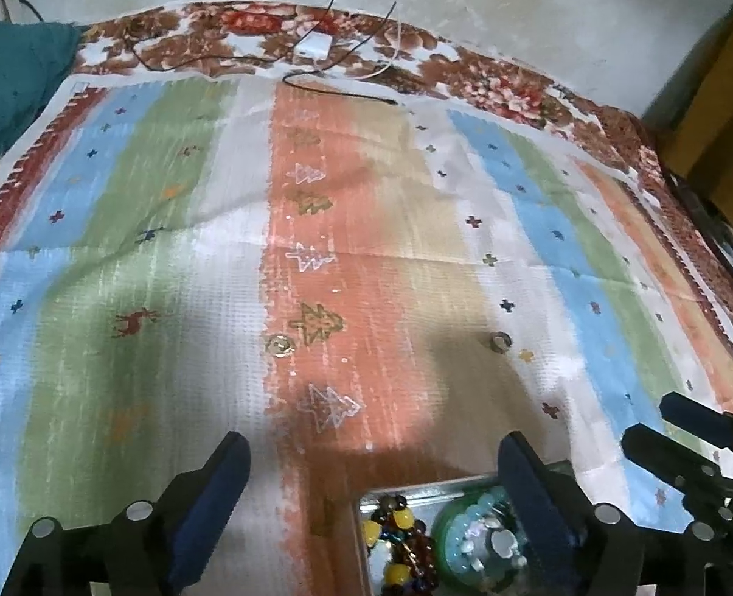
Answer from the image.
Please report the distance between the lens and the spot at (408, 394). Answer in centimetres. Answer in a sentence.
In this image, the depth of the spot at (408, 394) is roughly 26.9cm.
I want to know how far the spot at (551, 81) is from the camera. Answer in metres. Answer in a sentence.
The spot at (551, 81) appears at a camera distance of 0.908m.
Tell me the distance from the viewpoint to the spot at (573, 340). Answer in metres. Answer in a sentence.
The camera is separated from the spot at (573, 340) by 0.354m.
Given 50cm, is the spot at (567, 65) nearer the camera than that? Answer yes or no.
no
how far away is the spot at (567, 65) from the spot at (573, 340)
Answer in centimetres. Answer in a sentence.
As the crow flies, the spot at (573, 340) to the spot at (567, 65) is 102.8cm.
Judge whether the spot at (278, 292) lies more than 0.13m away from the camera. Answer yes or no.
yes
